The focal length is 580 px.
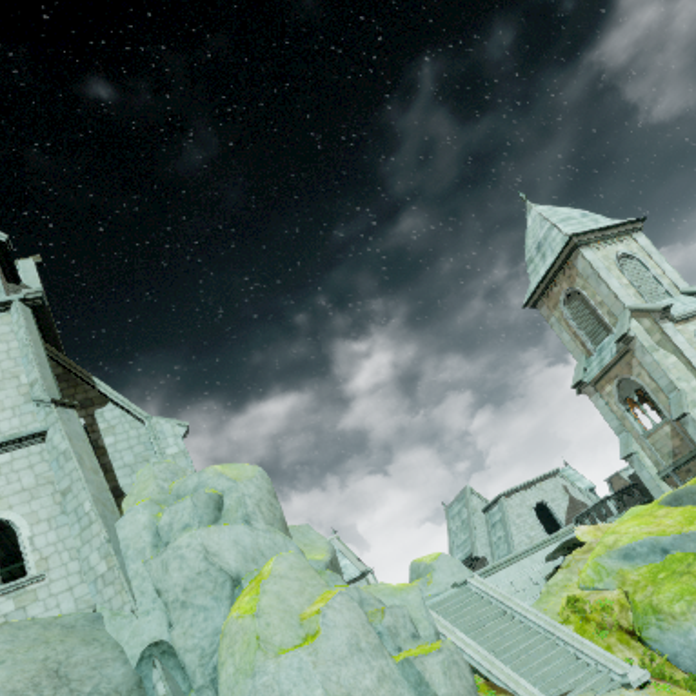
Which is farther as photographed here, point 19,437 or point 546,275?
point 546,275

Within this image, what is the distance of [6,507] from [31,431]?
2.33 metres

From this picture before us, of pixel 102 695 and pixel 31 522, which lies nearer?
pixel 102 695

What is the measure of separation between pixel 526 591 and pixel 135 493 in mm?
14727

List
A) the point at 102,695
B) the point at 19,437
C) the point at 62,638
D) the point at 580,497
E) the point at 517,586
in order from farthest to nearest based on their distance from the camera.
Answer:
the point at 580,497
the point at 517,586
the point at 19,437
the point at 62,638
the point at 102,695

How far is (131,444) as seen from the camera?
68.8 feet

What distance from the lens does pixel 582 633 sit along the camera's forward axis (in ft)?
58.1

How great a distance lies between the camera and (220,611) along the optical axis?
42.8 feet

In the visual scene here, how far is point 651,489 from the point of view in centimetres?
2947

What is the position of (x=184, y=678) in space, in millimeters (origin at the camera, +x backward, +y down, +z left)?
(-13083, 7997, 3942)

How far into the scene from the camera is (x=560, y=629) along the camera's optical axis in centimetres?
1725

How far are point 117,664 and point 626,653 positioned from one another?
48.4 ft

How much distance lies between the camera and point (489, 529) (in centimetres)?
4654

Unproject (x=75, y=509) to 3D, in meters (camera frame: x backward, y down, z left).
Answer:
(-15.89, 4.60, 7.62)

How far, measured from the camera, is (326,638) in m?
10.3

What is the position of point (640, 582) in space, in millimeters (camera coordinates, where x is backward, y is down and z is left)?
(-18706, 8027, -9965)

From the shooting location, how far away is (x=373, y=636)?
36.5 feet

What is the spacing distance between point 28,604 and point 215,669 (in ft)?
18.4

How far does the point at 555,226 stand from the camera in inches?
1353

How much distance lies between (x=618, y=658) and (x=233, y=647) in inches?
454

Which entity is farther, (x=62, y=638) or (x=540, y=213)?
(x=540, y=213)

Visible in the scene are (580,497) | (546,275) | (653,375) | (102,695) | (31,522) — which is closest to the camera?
(102,695)

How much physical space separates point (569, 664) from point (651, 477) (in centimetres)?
1633
